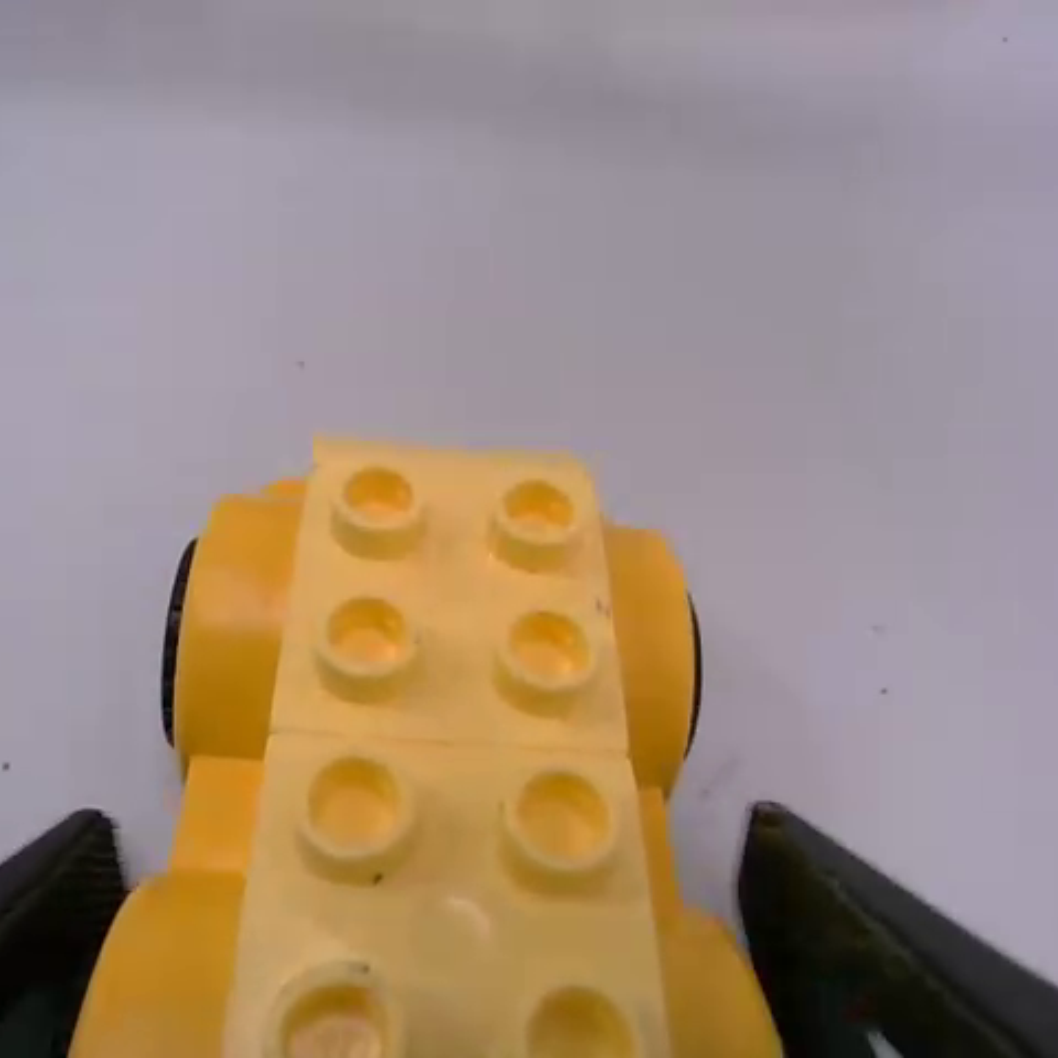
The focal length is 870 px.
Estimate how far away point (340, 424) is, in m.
0.15
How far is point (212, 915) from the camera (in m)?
0.07
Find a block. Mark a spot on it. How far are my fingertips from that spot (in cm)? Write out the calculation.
Where the fingertips would meet: pixel (427, 856), depth ≈ 9.5 cm
Block: pixel (446, 904), depth ≈ 6.4 cm
Forward = object depth − fingertip depth = 6.4 − 9.5 = -3.1 cm
Right of the fingertips ≈ 0.1 cm
Down from the fingertips ≈ -0.8 cm
Total distance = √(forward² + right² + down²) = √((-3.1)² + 0.1² + (-0.8)²) = 3.2 cm
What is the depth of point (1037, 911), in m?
0.11
